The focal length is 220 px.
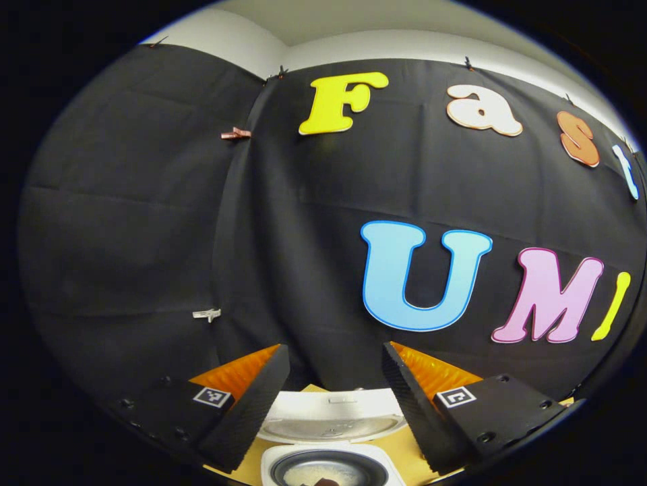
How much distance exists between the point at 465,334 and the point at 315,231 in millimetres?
508

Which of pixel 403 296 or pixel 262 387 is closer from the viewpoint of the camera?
pixel 262 387

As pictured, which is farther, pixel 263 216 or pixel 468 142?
pixel 263 216

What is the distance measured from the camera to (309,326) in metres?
0.58

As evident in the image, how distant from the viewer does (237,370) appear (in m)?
0.10

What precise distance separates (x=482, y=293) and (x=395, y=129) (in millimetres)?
528

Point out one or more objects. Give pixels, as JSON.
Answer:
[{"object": "cooker", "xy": [331, 446]}]

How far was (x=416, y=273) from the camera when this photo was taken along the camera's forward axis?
1.539 feet

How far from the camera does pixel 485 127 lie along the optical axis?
0.36m

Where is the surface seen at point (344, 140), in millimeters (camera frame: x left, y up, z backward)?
(-58, 336, -553)

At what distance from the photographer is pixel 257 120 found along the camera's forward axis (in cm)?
68.3

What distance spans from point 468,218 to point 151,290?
2.942 feet

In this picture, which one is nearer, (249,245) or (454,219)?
(454,219)

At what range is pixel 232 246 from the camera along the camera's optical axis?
68.2cm

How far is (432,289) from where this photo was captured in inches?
17.75

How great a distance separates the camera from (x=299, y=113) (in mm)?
623

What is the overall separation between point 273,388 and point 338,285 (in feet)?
1.51

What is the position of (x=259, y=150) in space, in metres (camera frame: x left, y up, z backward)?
(0.222, 0.360, -0.659)
